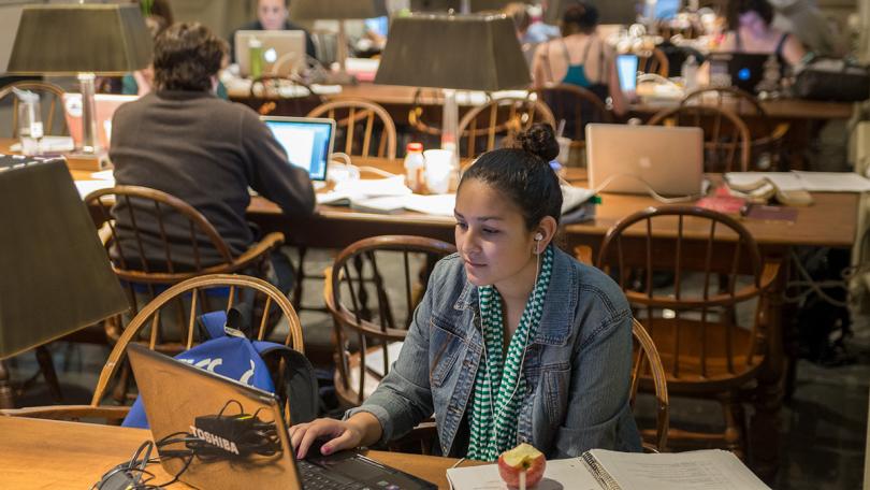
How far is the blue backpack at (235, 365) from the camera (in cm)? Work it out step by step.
Opposite edges: (123, 418), (318, 413)
True span ≈ 34.9 cm
Span in pixels = √((318 - 123)² + (418 - 413)²) = 195 px
Focal length ≈ 1080 px
Depth = focal length × true span / span in pixels = 1080 × 34.9 / 195 = 193.3 cm
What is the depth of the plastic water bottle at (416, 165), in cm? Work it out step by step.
Opposite edges: (413, 142), (416, 193)
True span ≈ 16.9 cm
Span in pixels = √((416 - 413)² + (193 - 142)²) = 51 px
Depth = focal length × true span / span in pixels = 1080 × 16.9 / 51 = 357.9 cm
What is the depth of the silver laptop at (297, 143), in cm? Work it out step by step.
Opposite edges: (262, 121), (335, 122)
True span ≈ 24.8 cm
Span in pixels = √((335 - 262)² + (122 - 121)²) = 73 px
Depth = focal length × true span / span in pixels = 1080 × 24.8 / 73 = 366.9 cm
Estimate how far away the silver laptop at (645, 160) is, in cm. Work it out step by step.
Opposite edges: (586, 159), (703, 163)
True span ≈ 37.2 cm
Span in pixels = √((703 - 586)² + (163 - 159)²) = 117 px
Depth = focal length × true span / span in pixels = 1080 × 37.2 / 117 = 343.4 cm
